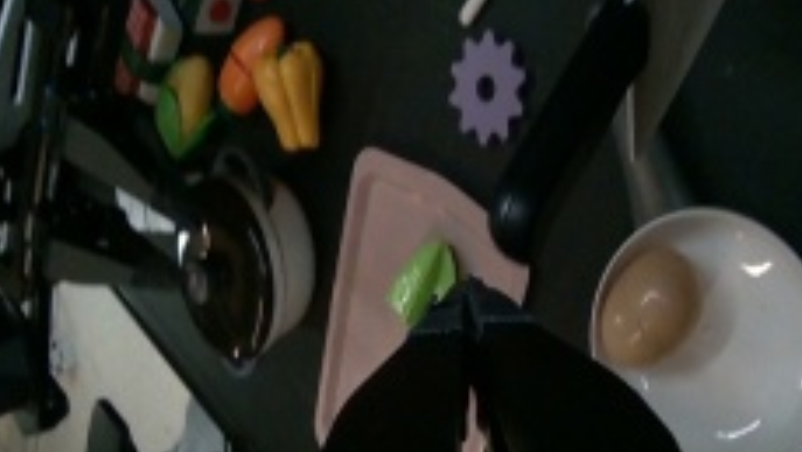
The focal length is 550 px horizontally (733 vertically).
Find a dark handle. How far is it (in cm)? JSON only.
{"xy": [614, 50], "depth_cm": 12.6}
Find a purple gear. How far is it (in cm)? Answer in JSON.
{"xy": [488, 78], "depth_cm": 34.6}
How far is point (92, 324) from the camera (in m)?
2.216
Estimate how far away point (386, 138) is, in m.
0.399
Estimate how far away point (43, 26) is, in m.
0.290
